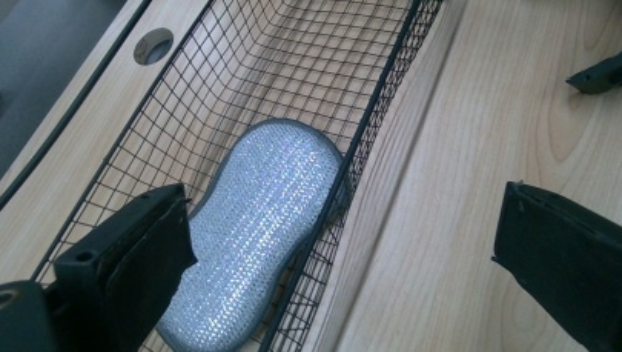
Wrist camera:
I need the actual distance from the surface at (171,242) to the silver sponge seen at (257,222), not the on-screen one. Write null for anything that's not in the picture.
About 145 mm.

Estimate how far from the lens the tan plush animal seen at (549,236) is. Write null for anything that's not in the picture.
null

